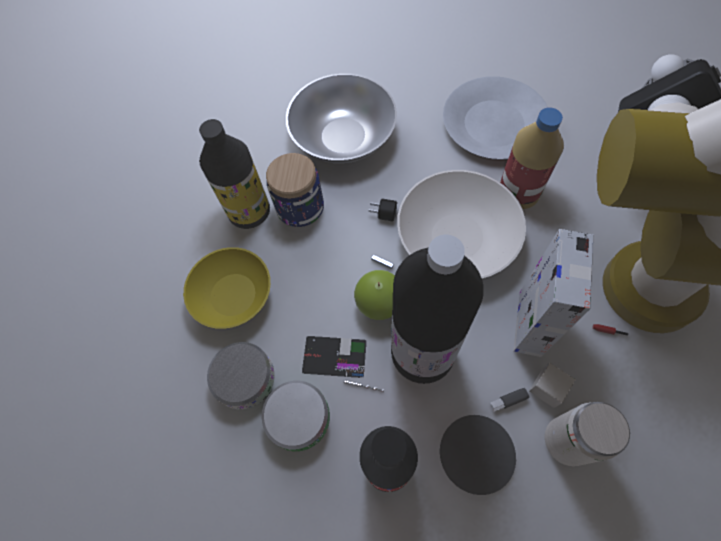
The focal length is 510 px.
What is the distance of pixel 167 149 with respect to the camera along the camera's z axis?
87.8 centimetres

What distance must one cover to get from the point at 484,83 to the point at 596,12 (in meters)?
0.302

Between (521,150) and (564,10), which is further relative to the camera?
(564,10)

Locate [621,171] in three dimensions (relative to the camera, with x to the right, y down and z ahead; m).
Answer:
(0.257, -0.098, 0.501)

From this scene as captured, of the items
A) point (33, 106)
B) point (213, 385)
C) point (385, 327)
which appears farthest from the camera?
point (33, 106)

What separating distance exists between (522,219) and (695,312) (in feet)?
0.831

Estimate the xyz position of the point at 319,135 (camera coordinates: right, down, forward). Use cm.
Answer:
(-7.1, -23.2, 87.0)

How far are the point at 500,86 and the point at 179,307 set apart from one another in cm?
64.9

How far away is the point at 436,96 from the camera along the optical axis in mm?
900

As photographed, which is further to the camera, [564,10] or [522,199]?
[564,10]

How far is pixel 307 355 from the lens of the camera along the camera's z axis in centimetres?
71.3

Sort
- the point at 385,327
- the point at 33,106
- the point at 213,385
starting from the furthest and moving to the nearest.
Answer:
the point at 33,106 → the point at 385,327 → the point at 213,385

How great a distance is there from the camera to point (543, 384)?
0.646 meters

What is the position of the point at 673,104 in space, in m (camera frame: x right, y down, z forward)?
(0.335, -0.178, 0.543)

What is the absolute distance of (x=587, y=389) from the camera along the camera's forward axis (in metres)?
0.677

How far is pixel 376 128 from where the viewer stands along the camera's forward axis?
862 millimetres

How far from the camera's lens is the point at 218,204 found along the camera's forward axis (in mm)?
826

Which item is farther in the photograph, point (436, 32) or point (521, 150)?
point (436, 32)

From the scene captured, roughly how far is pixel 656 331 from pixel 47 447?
2.727 feet

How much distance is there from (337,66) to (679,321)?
69.8 cm

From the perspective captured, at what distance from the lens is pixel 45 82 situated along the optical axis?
960 mm

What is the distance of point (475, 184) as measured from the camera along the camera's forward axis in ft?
2.565
